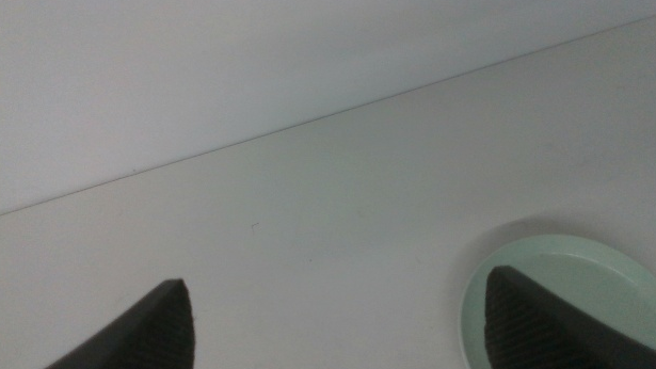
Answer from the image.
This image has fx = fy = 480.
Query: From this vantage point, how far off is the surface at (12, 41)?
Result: 418 mm
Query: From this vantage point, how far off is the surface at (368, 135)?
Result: 571 mm
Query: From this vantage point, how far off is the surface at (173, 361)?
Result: 103 mm
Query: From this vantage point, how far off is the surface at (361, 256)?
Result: 484 mm
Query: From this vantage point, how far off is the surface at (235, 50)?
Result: 477 mm
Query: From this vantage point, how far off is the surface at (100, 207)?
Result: 559 mm
